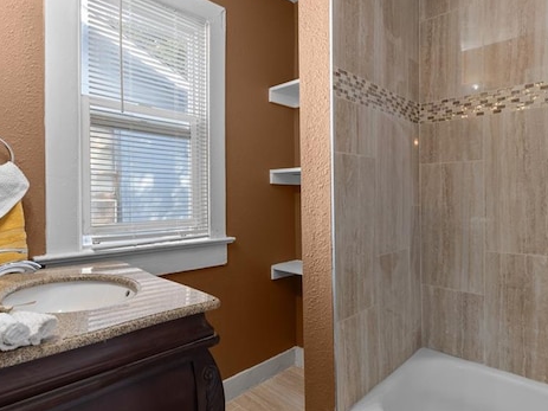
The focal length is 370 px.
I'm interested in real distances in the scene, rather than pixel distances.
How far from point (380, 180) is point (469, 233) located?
58cm

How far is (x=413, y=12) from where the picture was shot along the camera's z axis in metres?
1.86

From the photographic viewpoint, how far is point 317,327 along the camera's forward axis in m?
1.37

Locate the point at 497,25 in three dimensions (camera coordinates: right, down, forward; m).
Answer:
(1.00, -0.81, 1.68)

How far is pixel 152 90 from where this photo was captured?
72.4 inches

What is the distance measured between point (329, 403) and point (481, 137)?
1.33m

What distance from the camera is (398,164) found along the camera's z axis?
1714 mm

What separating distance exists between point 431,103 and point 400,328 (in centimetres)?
111

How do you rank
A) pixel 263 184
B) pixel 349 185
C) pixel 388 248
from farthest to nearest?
1. pixel 263 184
2. pixel 388 248
3. pixel 349 185

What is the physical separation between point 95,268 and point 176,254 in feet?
1.67

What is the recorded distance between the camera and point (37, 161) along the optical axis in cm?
146

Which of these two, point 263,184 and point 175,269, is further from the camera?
point 263,184

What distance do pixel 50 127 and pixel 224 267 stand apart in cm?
111

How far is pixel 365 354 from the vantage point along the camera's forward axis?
147 cm

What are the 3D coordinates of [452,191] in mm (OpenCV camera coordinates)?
(867, -69, 1815)

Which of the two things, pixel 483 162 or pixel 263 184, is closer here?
pixel 483 162

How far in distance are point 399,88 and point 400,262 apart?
2.66 feet

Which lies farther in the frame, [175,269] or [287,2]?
[287,2]

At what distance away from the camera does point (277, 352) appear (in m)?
2.45

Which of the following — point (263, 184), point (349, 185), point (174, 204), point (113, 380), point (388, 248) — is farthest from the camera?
point (263, 184)

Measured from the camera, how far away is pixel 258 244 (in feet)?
7.65

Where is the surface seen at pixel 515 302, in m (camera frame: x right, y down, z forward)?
(1.07, 0.43, 1.67)

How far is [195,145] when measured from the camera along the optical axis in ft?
6.63
